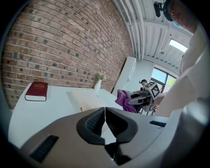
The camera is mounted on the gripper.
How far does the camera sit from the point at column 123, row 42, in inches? Approx. 43.2in
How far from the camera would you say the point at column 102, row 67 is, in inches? Approx. 35.8in
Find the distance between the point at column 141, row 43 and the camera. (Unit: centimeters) Approx. 120.0cm
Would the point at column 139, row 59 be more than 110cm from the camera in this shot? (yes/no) Yes
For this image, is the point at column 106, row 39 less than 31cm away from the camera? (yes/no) No
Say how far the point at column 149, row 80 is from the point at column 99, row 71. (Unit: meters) Approx. 2.620m
